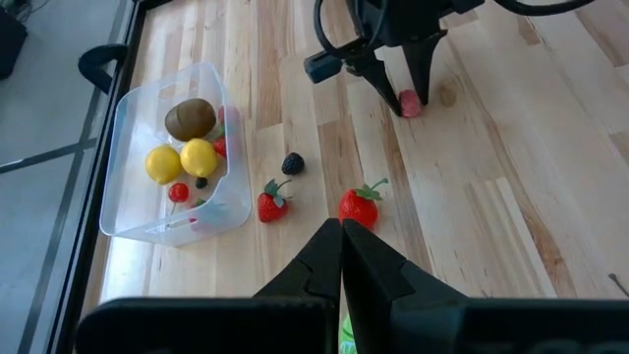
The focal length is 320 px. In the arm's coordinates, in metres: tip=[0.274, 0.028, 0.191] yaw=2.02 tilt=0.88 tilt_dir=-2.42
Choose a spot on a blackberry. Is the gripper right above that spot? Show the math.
Blackberry: at (293, 163)
Spot straight below the gripper: (400, 303)
Error right in the image ≈ -0.096 m
Error up in the image ≈ 0.146 m
Image right, in the arm's axes = (cos(yaw), sin(yaw)) = (cos(2.02), sin(2.02)) = (-0.434, 0.901)
Image up, in the arm's axes = (-sin(yaw), cos(yaw)) = (-0.901, -0.434)
Move = error right * image right + error up * image up = -0.096 * (-0.434, 0.901) + 0.146 * (-0.901, -0.434) = (-0.090, -0.150) m
Target = tip + move = (0.274, 0.028) + (-0.090, -0.150) = (0.184, -0.122) m
Length of the move = sqrt((-0.090)^2 + (-0.150)^2) = 0.175 m
Lined up (within 0.02 m)? 0.175 >= 0.02, so no
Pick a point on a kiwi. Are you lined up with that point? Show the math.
Kiwi: at (190, 117)
Spot straight below the gripper: (400, 303)
Error right in the image ≈ -0.221 m
Error up in the image ≈ 0.216 m
Image right, in the arm's axes = (cos(yaw), sin(yaw)) = (cos(2.02), sin(2.02)) = (-0.434, 0.901)
Image up, in the arm's axes = (-sin(yaw), cos(yaw)) = (-0.901, -0.434)
Move = error right * image right + error up * image up = -0.221 * (-0.434, 0.901) + 0.216 * (-0.901, -0.434) = (-0.099, -0.293) m
Target = tip + move = (0.274, 0.028) + (-0.099, -0.293) = (0.175, -0.265) m
Length of the move = sqrt((-0.099)^2 + (-0.293)^2) = 0.309 m
Lined up (within 0.02 m)? 0.309 >= 0.02, so no
